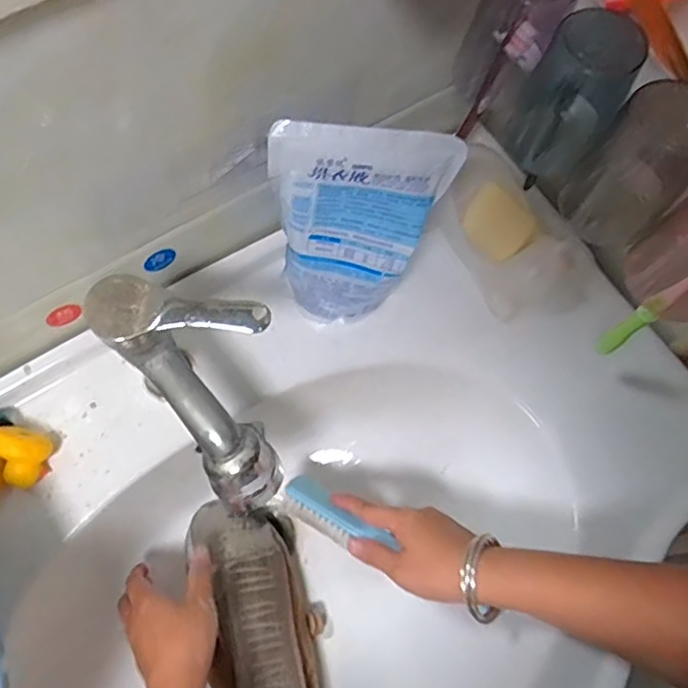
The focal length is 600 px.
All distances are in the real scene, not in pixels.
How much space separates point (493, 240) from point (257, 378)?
25.5cm

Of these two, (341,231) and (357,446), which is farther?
(357,446)

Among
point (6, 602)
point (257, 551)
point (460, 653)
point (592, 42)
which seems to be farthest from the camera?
point (257, 551)

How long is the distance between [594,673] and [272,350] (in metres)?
0.36

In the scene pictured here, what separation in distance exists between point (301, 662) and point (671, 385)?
0.42 meters

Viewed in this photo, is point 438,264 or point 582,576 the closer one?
point 582,576

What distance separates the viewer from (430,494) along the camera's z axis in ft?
2.06

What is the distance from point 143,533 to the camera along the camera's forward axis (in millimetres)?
562

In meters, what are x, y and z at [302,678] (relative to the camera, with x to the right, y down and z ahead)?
(-0.036, 0.287, 0.523)

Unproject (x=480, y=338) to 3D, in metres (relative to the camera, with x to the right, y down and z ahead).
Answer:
(0.128, -0.006, 0.577)

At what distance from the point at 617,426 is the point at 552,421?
0.193 ft

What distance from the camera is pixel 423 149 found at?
16.36 inches

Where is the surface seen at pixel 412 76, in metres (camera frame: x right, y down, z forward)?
(0.057, -0.223, 0.498)

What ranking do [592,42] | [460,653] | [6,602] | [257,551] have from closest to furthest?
[592,42], [6,602], [460,653], [257,551]

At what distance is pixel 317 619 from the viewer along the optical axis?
587 mm

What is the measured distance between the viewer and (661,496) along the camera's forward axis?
544 millimetres

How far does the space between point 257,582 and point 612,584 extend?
1.017ft

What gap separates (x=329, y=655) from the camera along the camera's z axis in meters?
0.57

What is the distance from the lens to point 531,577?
44.2cm

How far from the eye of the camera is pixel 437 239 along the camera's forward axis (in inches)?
22.49

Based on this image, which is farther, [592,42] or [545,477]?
[545,477]

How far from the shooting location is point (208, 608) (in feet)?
1.60

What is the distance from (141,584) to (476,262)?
0.42m
